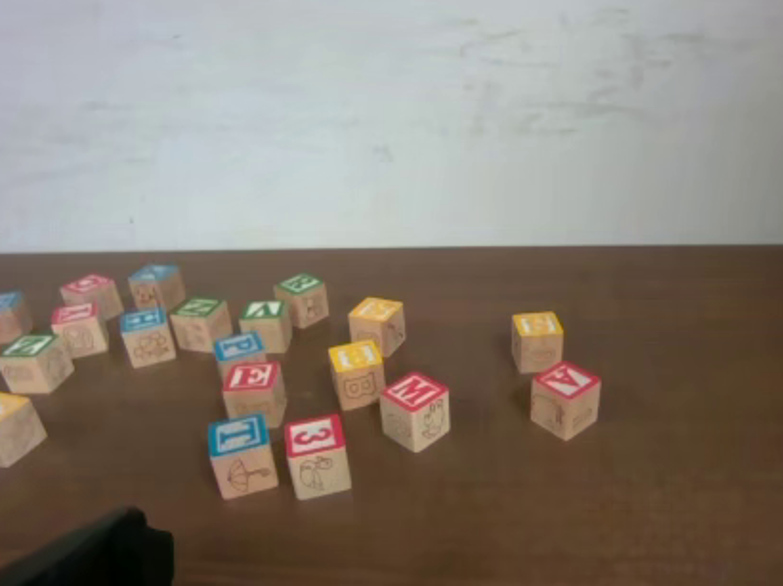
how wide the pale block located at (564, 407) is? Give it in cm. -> 4 cm
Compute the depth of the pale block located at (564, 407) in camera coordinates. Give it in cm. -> 36 cm
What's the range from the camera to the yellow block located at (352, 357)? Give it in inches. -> 16 in
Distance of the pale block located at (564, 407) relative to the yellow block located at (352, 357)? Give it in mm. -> 138 mm
